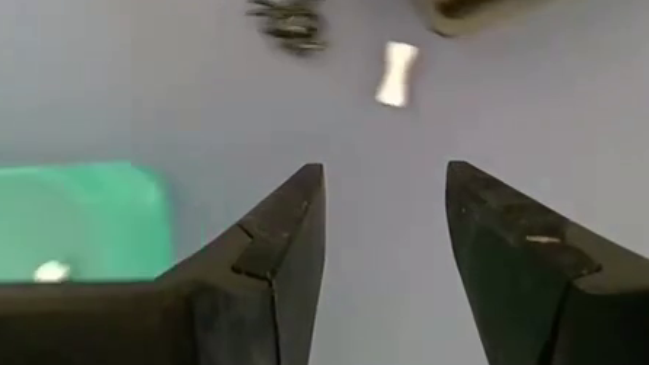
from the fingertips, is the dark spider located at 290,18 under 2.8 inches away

No.

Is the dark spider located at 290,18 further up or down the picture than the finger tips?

Up.

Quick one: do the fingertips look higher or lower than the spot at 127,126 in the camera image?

Lower.

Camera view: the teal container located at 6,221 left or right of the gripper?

left

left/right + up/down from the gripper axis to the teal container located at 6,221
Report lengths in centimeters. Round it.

left: 15, down: 5

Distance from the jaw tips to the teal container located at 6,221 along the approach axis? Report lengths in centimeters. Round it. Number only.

7

